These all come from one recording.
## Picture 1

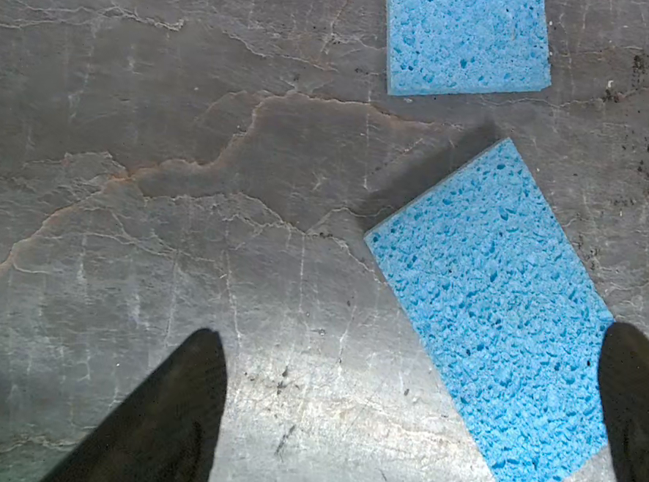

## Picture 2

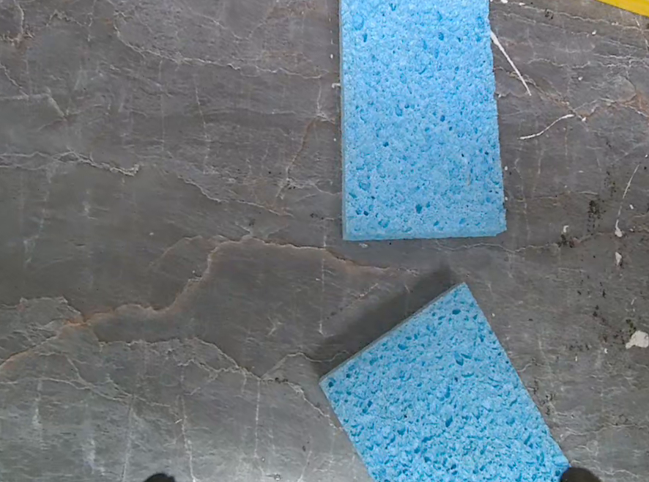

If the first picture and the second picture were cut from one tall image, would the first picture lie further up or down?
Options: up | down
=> down
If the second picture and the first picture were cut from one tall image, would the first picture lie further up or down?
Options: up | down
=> down
